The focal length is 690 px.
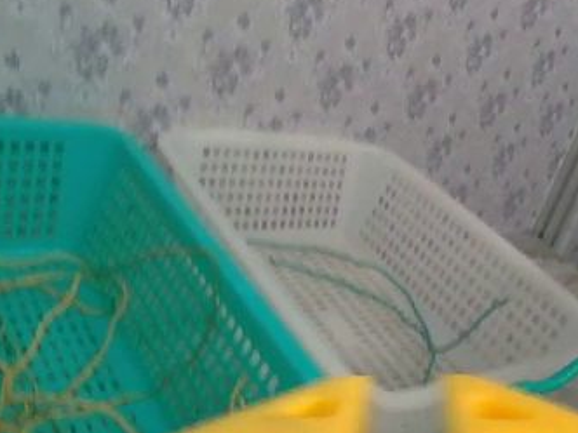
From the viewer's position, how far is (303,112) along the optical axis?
0.683 meters

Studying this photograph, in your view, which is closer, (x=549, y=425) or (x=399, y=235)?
(x=549, y=425)

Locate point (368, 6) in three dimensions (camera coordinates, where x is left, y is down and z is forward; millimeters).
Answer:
(-76, -205, 648)

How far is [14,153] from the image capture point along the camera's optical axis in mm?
548

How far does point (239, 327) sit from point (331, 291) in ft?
0.758

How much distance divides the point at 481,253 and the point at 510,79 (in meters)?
0.284

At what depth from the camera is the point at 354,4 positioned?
0.641 metres

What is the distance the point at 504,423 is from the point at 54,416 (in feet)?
1.318

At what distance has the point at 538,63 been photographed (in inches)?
31.30

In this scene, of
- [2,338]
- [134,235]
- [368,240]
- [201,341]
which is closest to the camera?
[201,341]

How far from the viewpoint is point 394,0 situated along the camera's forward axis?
65.8cm

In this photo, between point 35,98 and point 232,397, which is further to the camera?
point 35,98

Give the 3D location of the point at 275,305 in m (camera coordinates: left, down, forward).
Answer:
(0.007, 0.053, 0.426)

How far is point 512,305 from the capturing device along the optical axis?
57.4 cm

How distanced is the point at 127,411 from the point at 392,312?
10.50 inches

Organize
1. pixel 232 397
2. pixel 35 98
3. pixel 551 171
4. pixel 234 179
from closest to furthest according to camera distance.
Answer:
pixel 232 397, pixel 35 98, pixel 234 179, pixel 551 171

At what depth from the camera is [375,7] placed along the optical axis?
25.73 inches

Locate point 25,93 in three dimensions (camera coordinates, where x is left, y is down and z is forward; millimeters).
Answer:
(203, -97, 560)

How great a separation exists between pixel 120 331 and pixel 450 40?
0.445 meters

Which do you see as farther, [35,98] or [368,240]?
[368,240]

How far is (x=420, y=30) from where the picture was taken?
691 mm

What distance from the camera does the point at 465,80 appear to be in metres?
0.757

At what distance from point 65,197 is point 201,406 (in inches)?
9.00
